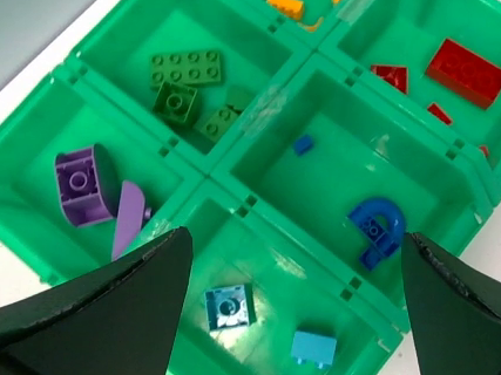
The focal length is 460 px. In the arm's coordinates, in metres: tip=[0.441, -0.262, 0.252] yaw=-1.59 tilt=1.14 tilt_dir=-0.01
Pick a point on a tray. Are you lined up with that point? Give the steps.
Tray: pixel (326, 199)
Spot straight below the gripper: (308, 273)
Offset right in the picture ≈ 0.013 m
Offset up in the picture ≈ 0.066 m
Picture right, in the arm's axes = (cos(yaw), sin(yaw)) = (cos(-1.59), sin(-1.59)) = (-0.019, -1.000)
Picture up, in the arm's axes = (-sin(yaw), cos(yaw)) = (1.000, -0.019)
Move = offset right × picture right + offset up × picture up = 0.013 × (-0.019, -1.000) + 0.066 × (1.000, -0.019) = (0.066, -0.014) m
Target = tip + move = (0.441, -0.262) + (0.066, -0.014) = (0.507, -0.276) m
Length of the move = √(0.066² + (-0.014)²) = 0.067 m
Lined up (within 0.02 m)? 0.067 ≥ 0.02, so no
